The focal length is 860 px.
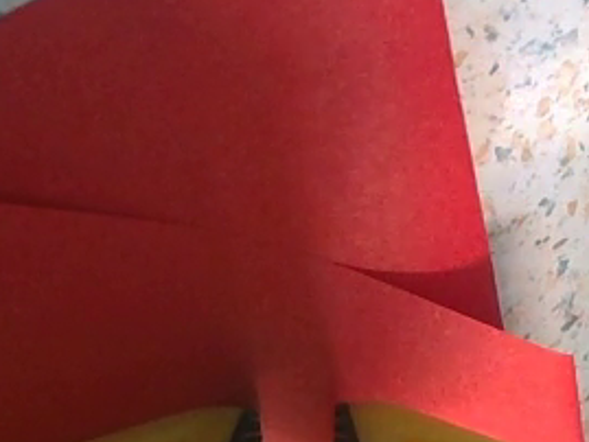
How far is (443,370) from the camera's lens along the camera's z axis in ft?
0.34

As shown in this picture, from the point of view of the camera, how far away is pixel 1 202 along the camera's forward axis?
6.4 centimetres

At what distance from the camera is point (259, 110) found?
72 mm

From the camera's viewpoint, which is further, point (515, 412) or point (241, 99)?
point (515, 412)

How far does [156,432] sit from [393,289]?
0.095 ft

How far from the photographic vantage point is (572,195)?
0.11 m

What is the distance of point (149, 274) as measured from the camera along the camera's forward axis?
0.07 m

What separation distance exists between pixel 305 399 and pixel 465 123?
35 millimetres

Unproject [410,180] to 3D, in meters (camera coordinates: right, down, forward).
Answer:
(0.012, -0.004, 0.087)

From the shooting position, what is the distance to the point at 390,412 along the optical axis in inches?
3.42

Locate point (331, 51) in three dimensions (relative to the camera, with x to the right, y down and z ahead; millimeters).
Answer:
(3, -15, 73)

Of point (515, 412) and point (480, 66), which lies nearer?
point (480, 66)

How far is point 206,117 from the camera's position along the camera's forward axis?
2.74 inches

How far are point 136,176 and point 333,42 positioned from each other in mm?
20

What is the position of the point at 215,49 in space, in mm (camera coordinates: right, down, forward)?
(-6, -14, 67)

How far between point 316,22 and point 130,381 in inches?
1.43

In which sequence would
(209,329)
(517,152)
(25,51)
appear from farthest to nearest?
(517,152) > (209,329) > (25,51)

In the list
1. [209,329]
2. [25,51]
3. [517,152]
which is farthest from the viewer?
[517,152]

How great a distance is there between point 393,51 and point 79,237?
0.03 meters

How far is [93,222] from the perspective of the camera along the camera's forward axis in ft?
0.23

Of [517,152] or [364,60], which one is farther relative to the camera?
[517,152]

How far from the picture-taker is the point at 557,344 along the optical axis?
0.13 metres
